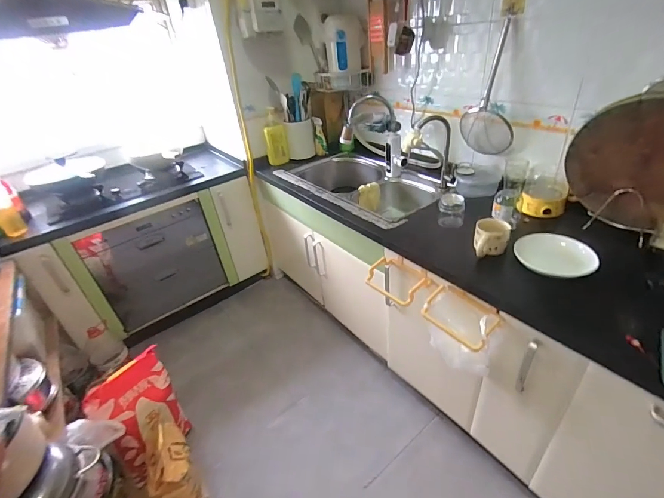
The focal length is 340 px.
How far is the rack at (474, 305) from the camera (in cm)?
93.3
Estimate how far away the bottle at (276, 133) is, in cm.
182.1
